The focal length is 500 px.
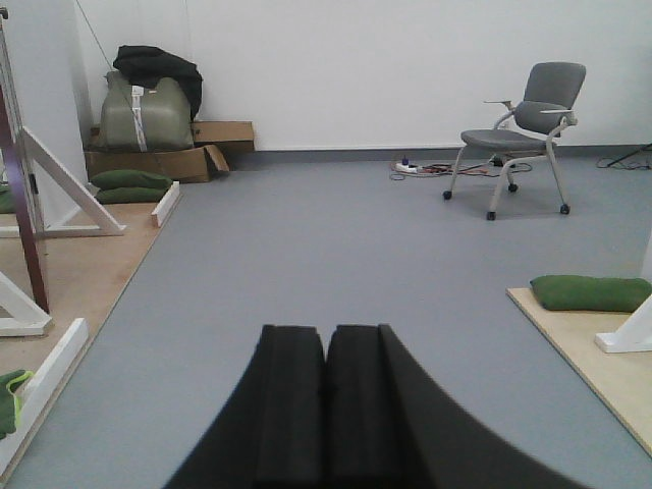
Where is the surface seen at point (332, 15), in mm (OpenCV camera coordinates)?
(50, -1566, 3740)

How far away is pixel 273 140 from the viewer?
4054mm

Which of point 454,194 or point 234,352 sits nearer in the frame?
point 234,352

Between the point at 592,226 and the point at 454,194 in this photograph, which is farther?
the point at 454,194

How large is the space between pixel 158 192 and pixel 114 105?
78.8 cm

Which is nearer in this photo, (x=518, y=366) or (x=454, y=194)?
(x=518, y=366)

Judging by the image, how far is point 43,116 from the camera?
256.5 cm

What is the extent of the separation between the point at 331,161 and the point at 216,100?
102.4cm

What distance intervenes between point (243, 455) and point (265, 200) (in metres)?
3.121

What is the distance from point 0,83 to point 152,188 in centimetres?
140.1

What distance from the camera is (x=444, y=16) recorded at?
3.788 meters

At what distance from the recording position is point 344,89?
3.935 m

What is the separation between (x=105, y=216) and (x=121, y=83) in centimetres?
140.1

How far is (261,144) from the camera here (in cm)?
406.3

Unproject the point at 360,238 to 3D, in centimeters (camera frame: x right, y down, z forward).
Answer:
(17.6, 5.7, 258.2)

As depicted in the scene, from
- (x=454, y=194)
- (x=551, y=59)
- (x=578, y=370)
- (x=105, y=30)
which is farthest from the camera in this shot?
(x=551, y=59)

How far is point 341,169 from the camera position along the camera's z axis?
3915mm

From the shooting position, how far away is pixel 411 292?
6.683 ft

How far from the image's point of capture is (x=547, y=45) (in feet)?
12.871

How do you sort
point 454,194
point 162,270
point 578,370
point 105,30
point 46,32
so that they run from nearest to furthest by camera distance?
1. point 578,370
2. point 162,270
3. point 46,32
4. point 454,194
5. point 105,30

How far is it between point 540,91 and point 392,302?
1.819 m

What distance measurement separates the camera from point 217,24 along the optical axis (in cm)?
372.1

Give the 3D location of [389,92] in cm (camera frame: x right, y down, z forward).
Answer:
(50.1, -106.6, 396.7)
